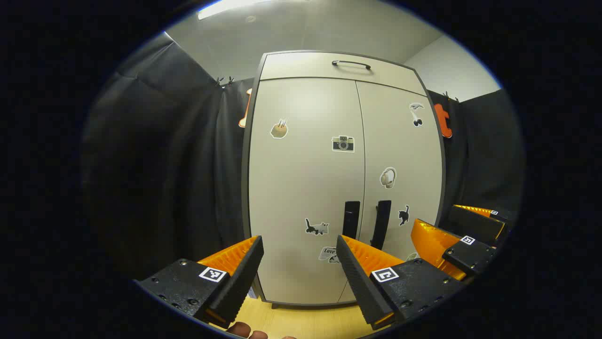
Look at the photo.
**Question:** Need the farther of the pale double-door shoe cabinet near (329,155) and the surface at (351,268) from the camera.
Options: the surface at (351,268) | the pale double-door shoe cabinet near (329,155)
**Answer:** the pale double-door shoe cabinet near (329,155)

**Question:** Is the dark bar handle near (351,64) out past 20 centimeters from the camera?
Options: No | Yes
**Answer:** Yes

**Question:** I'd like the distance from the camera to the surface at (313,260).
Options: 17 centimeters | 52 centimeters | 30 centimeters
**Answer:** 30 centimeters

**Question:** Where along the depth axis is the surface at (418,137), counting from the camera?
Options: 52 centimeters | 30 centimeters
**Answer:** 30 centimeters

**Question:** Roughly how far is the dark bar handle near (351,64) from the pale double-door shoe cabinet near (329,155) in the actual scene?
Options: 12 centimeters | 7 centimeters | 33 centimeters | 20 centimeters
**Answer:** 33 centimeters

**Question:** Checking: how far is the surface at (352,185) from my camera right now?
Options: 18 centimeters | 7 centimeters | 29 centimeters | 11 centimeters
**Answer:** 29 centimeters

